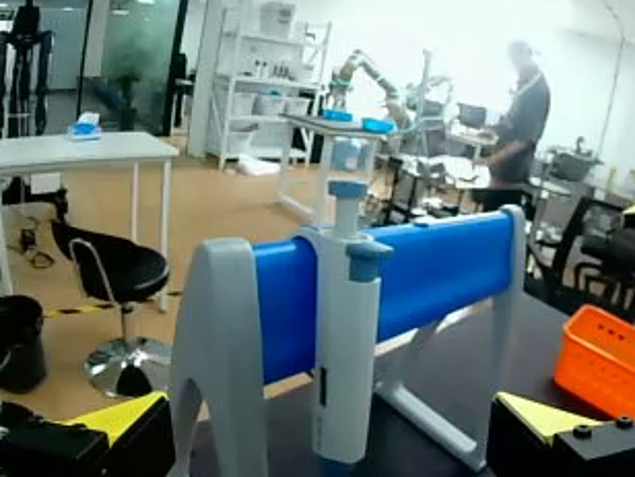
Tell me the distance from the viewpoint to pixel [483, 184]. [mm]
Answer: Along the camera's viewing axis, pixel [483, 184] is 2171 mm out.
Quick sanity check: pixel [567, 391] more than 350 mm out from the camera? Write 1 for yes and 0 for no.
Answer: 1
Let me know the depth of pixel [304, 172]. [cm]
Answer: Relative to the camera, pixel [304, 172] sits at a depth of 474 cm.
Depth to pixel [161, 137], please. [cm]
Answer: The distance between the lens and pixel [161, 137] is 552 cm.
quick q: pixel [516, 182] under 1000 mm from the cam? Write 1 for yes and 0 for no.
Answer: 0
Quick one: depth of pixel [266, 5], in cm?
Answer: Measured from the camera, pixel [266, 5] is 424 cm away.
